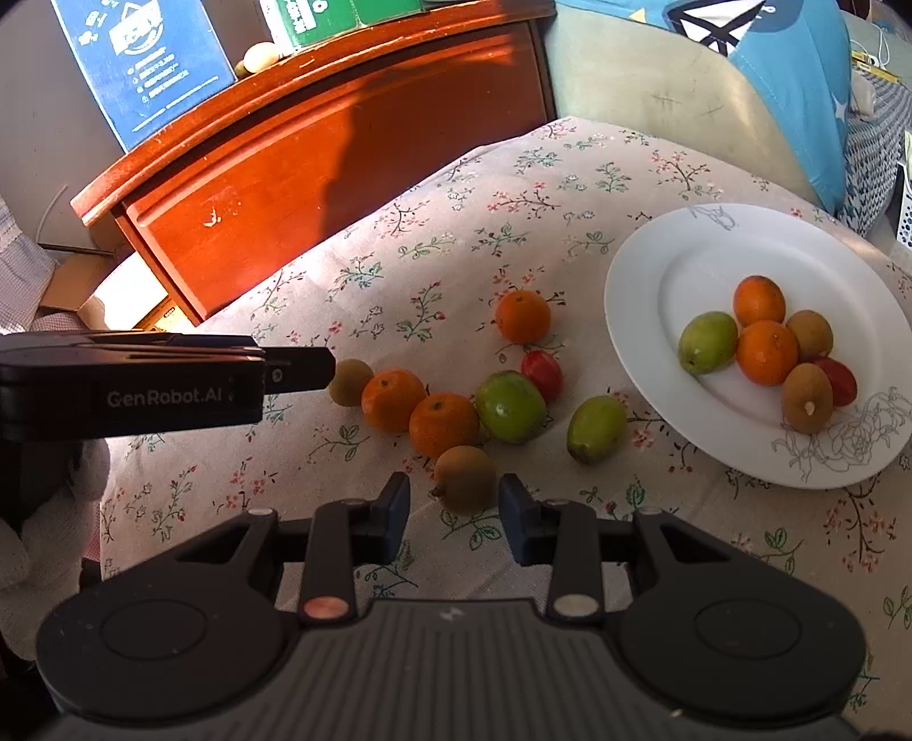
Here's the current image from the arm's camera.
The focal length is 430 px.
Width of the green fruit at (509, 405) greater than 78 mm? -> No.
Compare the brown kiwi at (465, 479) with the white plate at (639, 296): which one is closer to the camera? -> The brown kiwi.
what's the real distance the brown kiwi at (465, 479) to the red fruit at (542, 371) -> 6.6 cm.
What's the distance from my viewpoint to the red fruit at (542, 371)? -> 19.8 cm.
